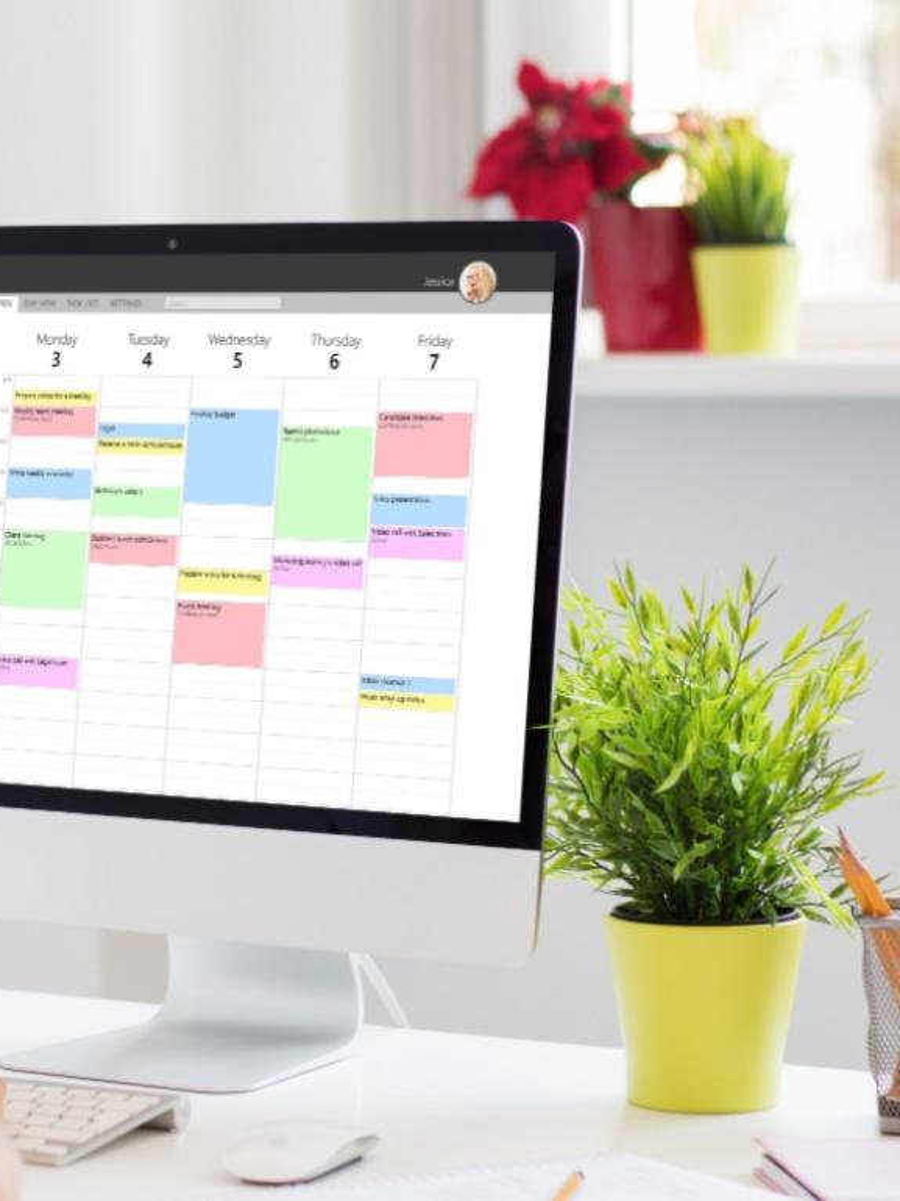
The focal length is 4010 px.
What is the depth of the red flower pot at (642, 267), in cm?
341.7
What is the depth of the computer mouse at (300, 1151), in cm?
244.6
